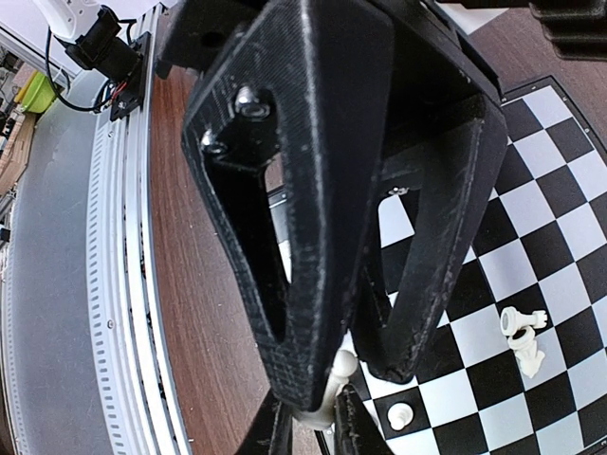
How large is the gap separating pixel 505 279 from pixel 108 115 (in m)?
0.564

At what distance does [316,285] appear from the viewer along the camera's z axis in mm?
54

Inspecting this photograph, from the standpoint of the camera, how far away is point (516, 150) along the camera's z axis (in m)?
0.194

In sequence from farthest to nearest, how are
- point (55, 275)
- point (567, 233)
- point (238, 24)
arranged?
point (55, 275)
point (567, 233)
point (238, 24)

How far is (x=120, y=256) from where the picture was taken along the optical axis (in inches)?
13.02

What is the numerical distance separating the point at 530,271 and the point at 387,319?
0.148 metres

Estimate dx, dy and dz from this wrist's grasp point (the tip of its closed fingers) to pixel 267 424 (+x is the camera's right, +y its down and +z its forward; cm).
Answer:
(-1.2, -0.6, -2.4)

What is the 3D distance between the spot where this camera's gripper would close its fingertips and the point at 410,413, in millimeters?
120

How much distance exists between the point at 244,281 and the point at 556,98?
26.7cm

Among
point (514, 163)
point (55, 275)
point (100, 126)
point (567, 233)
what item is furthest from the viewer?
point (100, 126)

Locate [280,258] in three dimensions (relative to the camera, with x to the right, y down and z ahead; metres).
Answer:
(-0.007, 0.008, 0.079)

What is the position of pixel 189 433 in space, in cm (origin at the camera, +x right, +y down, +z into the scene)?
(-11.1, 19.5, 24.3)

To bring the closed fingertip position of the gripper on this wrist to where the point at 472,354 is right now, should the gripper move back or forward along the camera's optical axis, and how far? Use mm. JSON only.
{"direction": "forward", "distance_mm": 80}

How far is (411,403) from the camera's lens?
0.177m

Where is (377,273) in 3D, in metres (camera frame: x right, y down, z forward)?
(0.020, 0.014, 0.094)

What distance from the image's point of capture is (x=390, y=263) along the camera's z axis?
0.683 ft

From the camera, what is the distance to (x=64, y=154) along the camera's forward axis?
472mm

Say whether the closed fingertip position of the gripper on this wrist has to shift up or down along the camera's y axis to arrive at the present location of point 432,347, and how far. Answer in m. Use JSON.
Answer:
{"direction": "down", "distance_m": 0.023}

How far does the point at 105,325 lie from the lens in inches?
12.27

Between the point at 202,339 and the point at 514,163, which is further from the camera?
the point at 202,339

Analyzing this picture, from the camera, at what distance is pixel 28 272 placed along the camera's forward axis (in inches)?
16.81

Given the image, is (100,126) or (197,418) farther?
(100,126)

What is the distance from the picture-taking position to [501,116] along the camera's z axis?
7.4 centimetres

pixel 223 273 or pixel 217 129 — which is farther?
pixel 223 273

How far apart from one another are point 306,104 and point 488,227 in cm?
18.7

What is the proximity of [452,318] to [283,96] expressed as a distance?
0.600 feet
